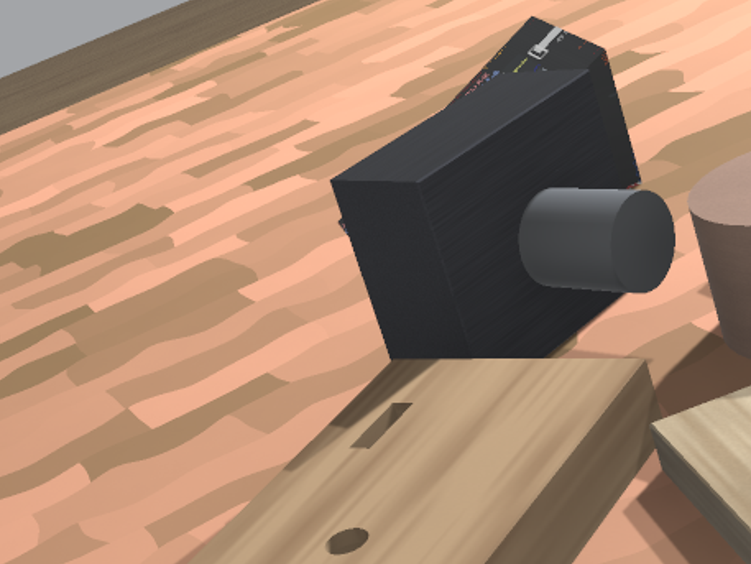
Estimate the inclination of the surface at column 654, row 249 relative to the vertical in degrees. 0
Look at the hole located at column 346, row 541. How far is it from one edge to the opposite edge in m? 0.009
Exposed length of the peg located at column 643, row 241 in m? 0.029
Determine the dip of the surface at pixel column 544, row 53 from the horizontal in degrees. 27
